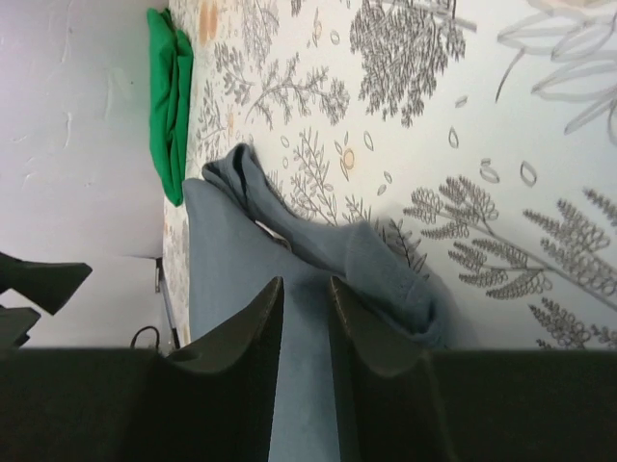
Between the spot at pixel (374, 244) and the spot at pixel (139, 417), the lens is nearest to the spot at pixel (139, 417).
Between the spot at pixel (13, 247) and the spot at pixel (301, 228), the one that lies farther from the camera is the spot at pixel (13, 247).
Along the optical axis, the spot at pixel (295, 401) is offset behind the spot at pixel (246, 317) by 73 millimetres.
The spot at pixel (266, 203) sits 219 millimetres from the camera.
